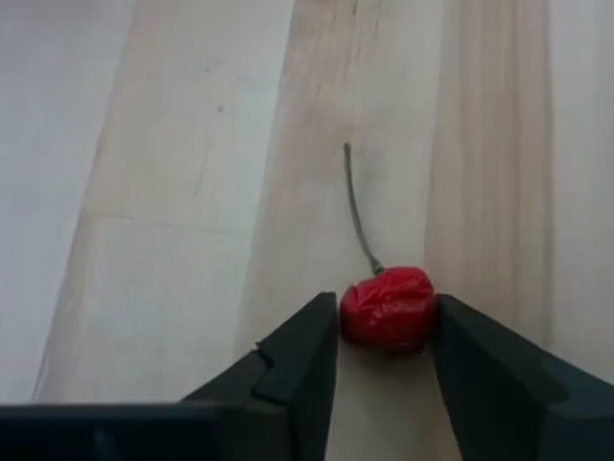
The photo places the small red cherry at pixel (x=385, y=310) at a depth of 10.0cm.
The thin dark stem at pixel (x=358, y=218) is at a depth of 11.6cm.
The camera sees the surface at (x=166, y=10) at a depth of 13.3cm.
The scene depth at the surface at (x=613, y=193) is 11.3cm.
